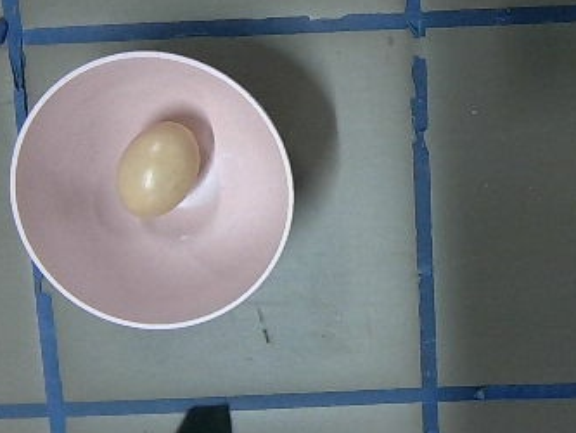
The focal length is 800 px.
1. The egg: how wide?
A gripper closing on the egg needs an opening of about 2.1 inches.
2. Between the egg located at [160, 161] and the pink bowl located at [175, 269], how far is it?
The actual distance between the pink bowl located at [175, 269] and the egg located at [160, 161] is close to 2.7 inches.
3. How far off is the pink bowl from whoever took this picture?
The distance from the camera to the pink bowl is 18.6 inches.
